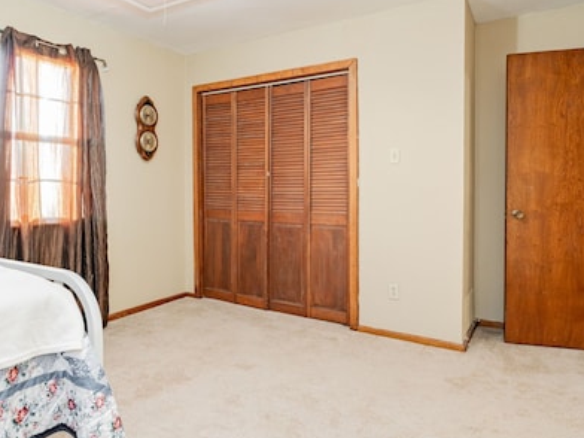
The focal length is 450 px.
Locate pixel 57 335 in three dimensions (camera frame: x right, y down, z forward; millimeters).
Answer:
(-745, 371, 1374)

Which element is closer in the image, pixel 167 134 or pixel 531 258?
pixel 531 258

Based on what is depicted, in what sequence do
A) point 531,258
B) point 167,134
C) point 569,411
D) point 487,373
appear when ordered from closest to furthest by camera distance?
point 569,411
point 487,373
point 531,258
point 167,134

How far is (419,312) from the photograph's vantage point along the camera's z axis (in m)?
3.31

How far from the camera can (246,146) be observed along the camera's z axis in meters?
3.96

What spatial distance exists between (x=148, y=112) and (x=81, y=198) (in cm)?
105

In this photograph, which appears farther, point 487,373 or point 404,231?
point 404,231

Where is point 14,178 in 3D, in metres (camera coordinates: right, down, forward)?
(-1.77, -0.26, 2.68)

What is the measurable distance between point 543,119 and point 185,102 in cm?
287

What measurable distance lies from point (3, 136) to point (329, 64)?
7.72 feet

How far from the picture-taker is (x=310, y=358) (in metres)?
2.92

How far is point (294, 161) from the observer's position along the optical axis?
376cm

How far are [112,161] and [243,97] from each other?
1268mm

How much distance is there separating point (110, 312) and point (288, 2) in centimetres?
267

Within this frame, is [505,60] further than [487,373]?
Yes

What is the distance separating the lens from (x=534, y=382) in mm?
2699

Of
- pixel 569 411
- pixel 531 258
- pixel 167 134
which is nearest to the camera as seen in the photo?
pixel 569 411

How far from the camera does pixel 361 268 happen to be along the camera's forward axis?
11.5 ft

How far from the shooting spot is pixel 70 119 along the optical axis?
299 centimetres

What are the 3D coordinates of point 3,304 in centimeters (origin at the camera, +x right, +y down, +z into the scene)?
(-85, 26, 126)

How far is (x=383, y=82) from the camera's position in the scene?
3319 millimetres

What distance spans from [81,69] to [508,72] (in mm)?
2969

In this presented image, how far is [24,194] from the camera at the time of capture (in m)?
2.74
